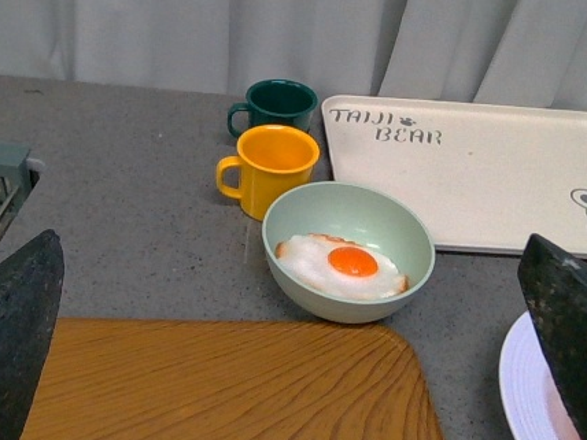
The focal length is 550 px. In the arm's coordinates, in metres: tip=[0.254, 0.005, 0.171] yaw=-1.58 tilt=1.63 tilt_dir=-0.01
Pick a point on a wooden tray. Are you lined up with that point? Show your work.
Wooden tray: at (211, 396)
Spot straight below the gripper: below the picture
Gap right in the picture ≈ -0.020 m
Gap up in the picture ≈ 0.166 m
Picture right, in the arm's axes = (cos(yaw), sin(yaw)) = (cos(-1.58), sin(-1.58)) = (-0.009, -1.000)
Picture up, in the arm's axes = (-sin(yaw), cos(yaw)) = (1.000, -0.009)
Move = gap right × picture right + gap up × picture up = -0.020 × (-0.009, -1.000) + 0.166 × (1.000, -0.009) = (0.166, 0.019) m
Goal = tip + move = (0.254, 0.005) + (0.166, 0.019) = (0.420, 0.024) m
Length of the move = √(0.166² + 0.019²) = 0.167 m
Lined up (within 0.02 m)? 0.167 ≥ 0.02, so no
